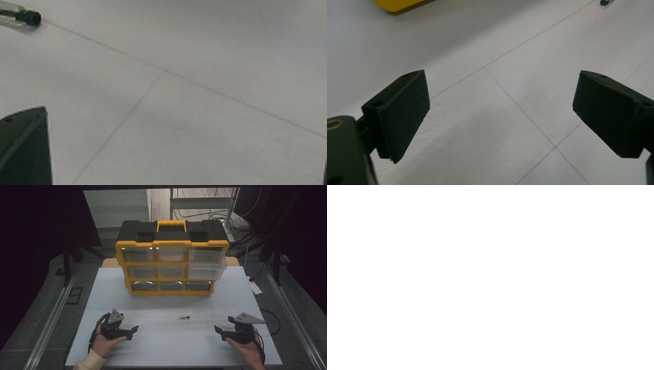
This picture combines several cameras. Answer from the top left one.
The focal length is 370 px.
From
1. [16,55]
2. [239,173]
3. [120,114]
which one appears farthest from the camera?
[16,55]

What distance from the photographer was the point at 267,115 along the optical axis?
0.161m

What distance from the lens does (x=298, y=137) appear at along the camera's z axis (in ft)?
0.502

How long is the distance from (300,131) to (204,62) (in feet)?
0.180

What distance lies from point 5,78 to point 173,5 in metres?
0.097

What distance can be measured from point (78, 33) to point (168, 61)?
54mm

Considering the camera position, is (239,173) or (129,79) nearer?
(239,173)

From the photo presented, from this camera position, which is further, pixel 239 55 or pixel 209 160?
pixel 239 55

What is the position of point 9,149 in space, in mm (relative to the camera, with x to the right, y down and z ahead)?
(-31, 12, 73)

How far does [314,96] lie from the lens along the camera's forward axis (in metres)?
0.165

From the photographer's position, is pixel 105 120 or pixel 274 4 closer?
pixel 105 120

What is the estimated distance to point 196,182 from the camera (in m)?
0.144

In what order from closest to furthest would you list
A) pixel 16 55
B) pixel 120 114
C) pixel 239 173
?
1. pixel 239 173
2. pixel 120 114
3. pixel 16 55

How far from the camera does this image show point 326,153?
0.148m

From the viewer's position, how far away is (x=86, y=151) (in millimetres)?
155

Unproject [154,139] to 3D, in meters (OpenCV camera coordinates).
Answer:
(-0.004, 0.020, 0.157)

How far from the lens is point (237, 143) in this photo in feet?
0.503

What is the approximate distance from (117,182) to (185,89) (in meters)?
0.054

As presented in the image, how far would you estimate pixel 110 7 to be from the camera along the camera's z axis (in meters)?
0.213

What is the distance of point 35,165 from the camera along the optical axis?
84 mm

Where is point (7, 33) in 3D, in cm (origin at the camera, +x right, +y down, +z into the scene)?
(-8.7, -3.3, 20.7)

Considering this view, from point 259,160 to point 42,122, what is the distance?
9.2 centimetres
